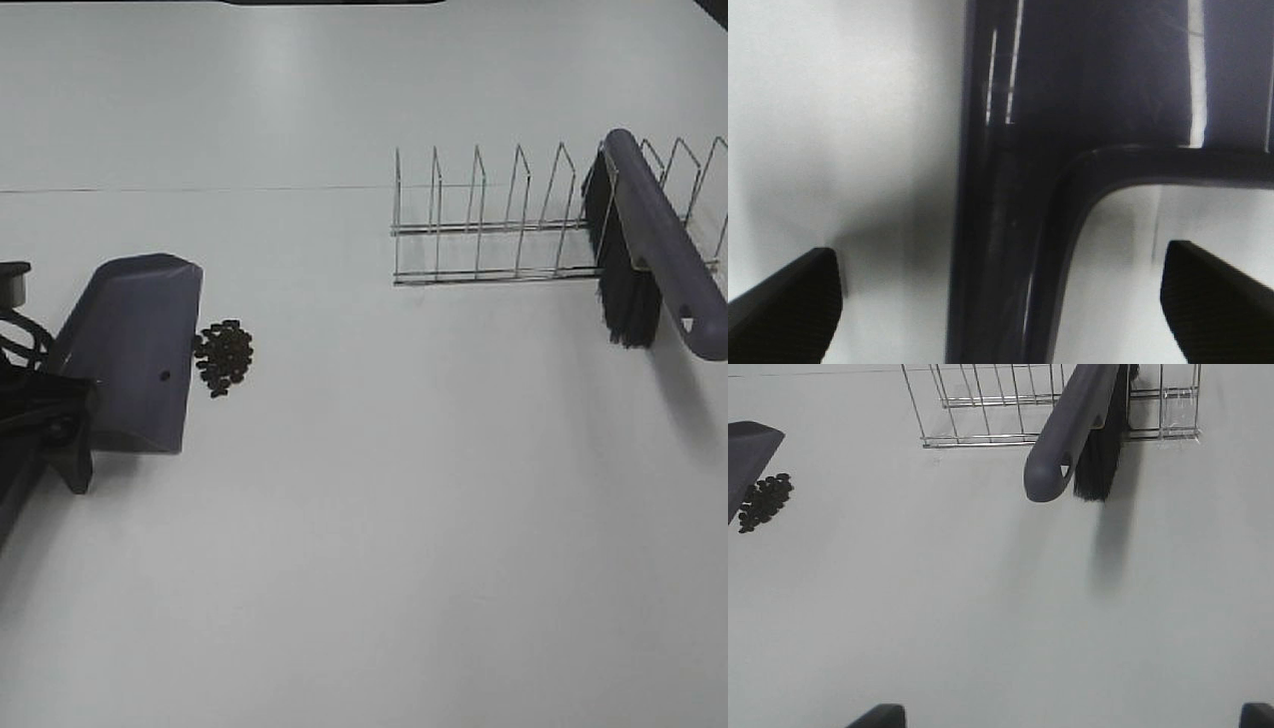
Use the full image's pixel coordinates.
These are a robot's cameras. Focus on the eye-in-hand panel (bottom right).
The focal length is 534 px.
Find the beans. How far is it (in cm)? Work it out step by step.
Position in the image: (761, 498)
Opposite edges: (738, 524), (788, 474)
Size in the image = √((788 - 738)² + (524 - 474)²) = 71 px
True size ≈ 7.6 cm
Distance = focal length · true size / size in the image = 534 · 7.6 / 71 = 57.2 cm
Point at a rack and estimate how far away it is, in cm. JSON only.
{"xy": [974, 406], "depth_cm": 63.1}
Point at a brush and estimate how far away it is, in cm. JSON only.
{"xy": [1070, 428], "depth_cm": 35.4}
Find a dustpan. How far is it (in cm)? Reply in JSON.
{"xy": [744, 444], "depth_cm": 61.4}
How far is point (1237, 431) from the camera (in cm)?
56.0
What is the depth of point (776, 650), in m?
0.427
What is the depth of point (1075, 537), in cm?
48.1
